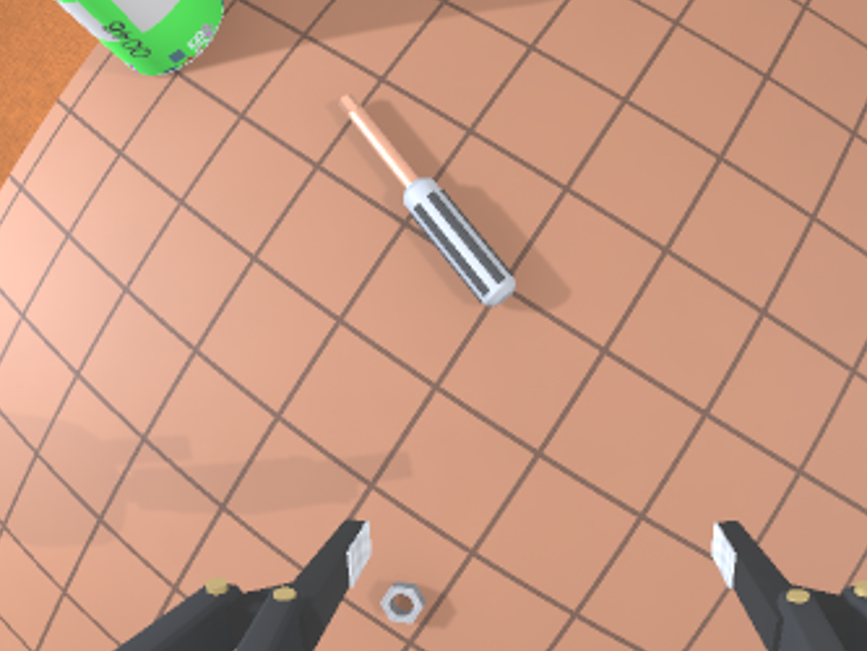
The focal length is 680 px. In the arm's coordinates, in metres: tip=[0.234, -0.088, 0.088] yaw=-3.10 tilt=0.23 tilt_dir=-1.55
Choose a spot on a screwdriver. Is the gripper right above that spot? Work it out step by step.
Screwdriver: pixel (441, 217)
Going straight down, the gripper lands at: (540, 485)
Gap right in the picture: about -0.040 m
Gap up in the picture: about 0.111 m
Picture right, in the arm's axes = (cos(yaw), sin(yaw)) = (cos(-3.10), sin(-3.10)) = (-0.999, -0.042)
Picture up, in the arm's axes = (-sin(yaw), cos(yaw)) = (0.042, -0.999)
Move = gap right * picture right + gap up * picture up = -0.040 * (-0.999, -0.042) + 0.111 * (0.042, -0.999) = (0.045, -0.109) m
Target = tip + move = (0.234, -0.088) + (0.045, -0.109) = (0.279, -0.197) m
Length of the move = sqrt(0.045^2 + (-0.109)^2) = 0.118 m
Lined up (within 0.02 m)? 0.118 >= 0.02, so no
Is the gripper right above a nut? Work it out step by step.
Nut: pixel (402, 613)
Going straight down, the gripper lands at: (540, 485)
Gap right in the picture: about -0.058 m
Gap up in the picture: about -0.058 m
Picture right, in the arm's axes = (cos(yaw), sin(yaw)) = (cos(-3.10), sin(-3.10)) = (-0.999, -0.042)
Picture up, in the arm's axes = (-sin(yaw), cos(yaw)) = (0.042, -0.999)
Move = gap right * picture right + gap up * picture up = -0.058 * (-0.999, -0.042) + (-0.058) * (0.042, -0.999) = (0.056, 0.060) m
Target = tip + move = (0.234, -0.088) + (0.056, 0.060) = (0.290, -0.028) m
Length of the move = sqrt(0.056^2 + 0.060^2) = 0.082 m
Lined up (within 0.02 m)? 0.082 >= 0.02, so no
